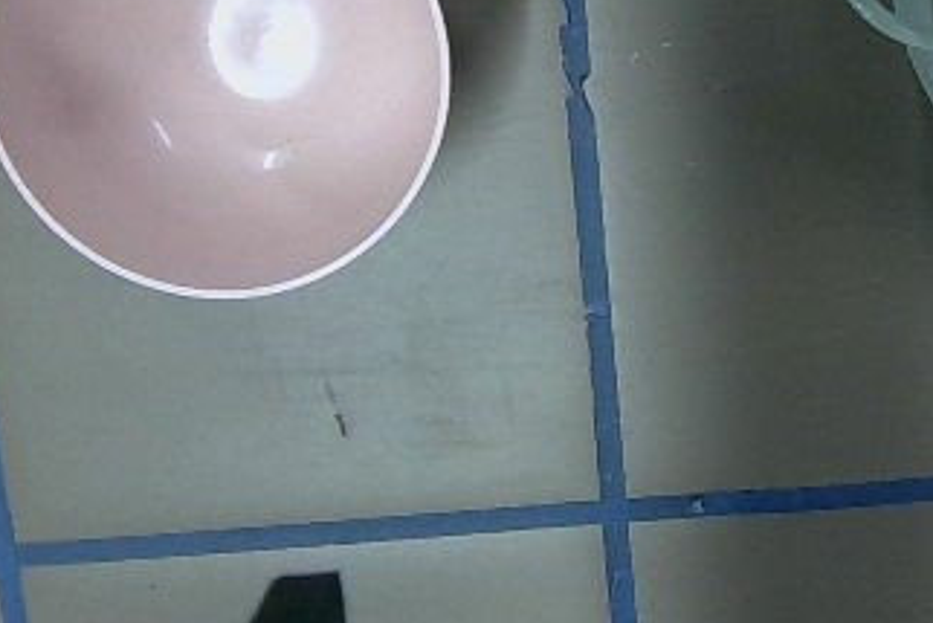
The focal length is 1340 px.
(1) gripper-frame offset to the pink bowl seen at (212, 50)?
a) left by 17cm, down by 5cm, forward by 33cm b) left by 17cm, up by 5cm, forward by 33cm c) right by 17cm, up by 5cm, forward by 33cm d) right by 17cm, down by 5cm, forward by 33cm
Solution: b) left by 17cm, up by 5cm, forward by 33cm
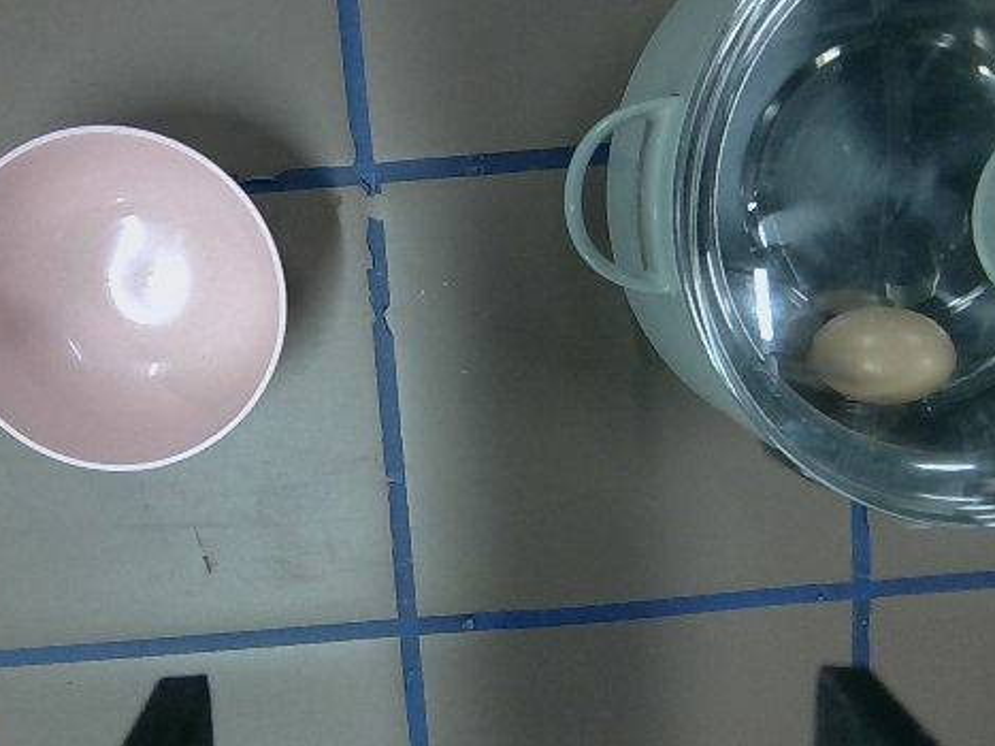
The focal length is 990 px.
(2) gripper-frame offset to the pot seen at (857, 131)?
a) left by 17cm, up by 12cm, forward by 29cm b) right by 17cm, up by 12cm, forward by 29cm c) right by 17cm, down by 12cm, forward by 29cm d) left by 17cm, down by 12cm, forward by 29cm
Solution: b) right by 17cm, up by 12cm, forward by 29cm
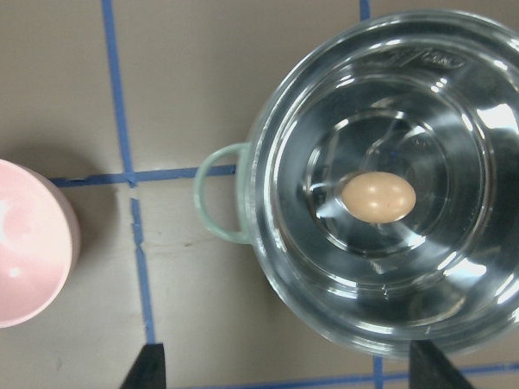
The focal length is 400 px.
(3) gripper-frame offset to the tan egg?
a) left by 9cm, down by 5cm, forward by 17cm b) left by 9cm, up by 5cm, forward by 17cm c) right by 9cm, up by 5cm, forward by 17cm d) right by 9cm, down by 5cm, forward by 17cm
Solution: c) right by 9cm, up by 5cm, forward by 17cm
